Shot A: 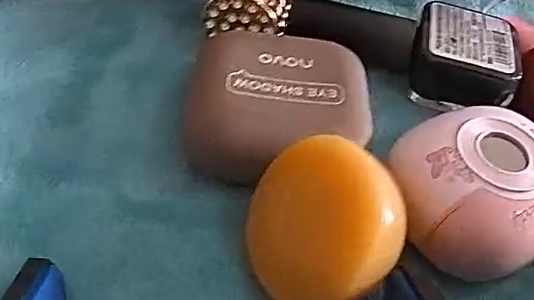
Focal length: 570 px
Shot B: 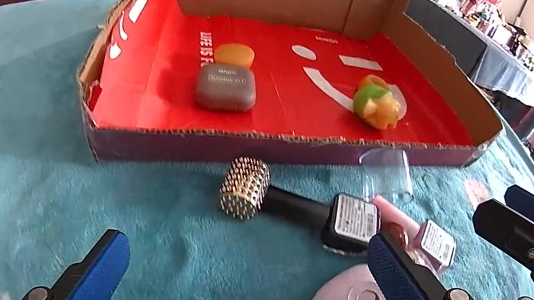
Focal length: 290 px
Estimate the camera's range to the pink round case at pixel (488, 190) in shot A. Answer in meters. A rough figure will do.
0.12

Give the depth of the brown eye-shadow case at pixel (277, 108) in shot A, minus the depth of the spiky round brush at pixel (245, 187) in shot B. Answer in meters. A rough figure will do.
-0.02

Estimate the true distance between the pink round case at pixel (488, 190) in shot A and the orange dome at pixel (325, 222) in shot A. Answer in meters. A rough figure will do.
0.04

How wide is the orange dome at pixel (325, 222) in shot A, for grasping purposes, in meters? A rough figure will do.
0.04

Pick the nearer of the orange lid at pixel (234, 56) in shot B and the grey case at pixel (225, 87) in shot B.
grey case

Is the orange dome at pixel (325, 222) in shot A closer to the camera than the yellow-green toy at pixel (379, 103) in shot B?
Yes

